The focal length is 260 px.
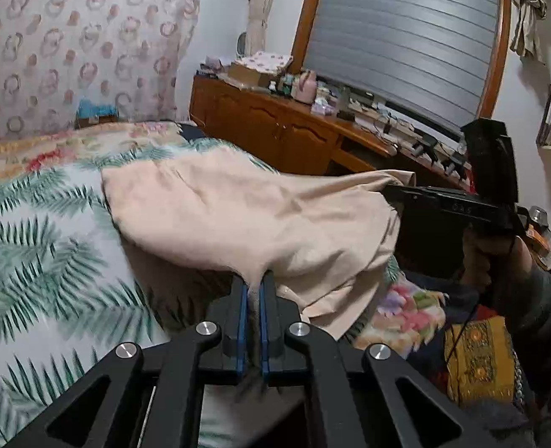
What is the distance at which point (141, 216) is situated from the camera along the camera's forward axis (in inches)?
8.78

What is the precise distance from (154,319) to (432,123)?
173.2 cm

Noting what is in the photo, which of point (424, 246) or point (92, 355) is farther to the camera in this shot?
point (424, 246)

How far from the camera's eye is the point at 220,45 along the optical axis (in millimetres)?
1964

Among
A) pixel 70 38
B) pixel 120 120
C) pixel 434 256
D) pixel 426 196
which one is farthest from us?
pixel 120 120

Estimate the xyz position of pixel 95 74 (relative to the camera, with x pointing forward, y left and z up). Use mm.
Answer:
(1376, 1332, 1125)

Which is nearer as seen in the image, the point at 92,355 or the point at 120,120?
the point at 92,355

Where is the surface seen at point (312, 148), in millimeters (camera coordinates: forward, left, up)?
(1460, -218, 433)

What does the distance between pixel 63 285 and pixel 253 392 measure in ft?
0.681

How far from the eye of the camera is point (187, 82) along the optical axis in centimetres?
199.3

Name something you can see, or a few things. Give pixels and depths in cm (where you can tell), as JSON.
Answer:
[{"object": "fern-print quilt", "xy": [20, 251]}, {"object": "peach-coloured garment", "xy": [244, 209]}, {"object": "cluttered wooden sideboard", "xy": [280, 129], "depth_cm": 157.3}]

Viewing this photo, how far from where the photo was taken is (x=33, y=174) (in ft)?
0.945

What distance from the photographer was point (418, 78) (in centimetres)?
128.8

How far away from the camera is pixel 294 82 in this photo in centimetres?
174.3

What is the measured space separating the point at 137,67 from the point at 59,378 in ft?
7.190

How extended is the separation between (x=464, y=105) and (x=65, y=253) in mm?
1819

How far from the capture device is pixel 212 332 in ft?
0.264

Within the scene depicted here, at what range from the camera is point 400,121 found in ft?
4.748
